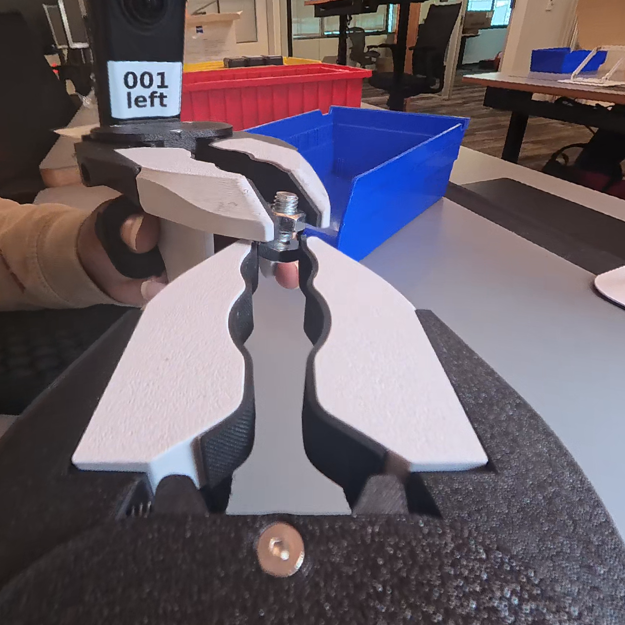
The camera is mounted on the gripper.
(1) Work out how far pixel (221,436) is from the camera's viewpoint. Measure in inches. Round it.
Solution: 3in
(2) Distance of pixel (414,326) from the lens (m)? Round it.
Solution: 0.09m
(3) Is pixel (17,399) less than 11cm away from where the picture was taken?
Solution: No
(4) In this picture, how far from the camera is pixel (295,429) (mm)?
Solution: 254mm
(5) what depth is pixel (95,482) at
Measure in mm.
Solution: 62mm
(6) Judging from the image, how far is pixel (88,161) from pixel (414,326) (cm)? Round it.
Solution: 14cm
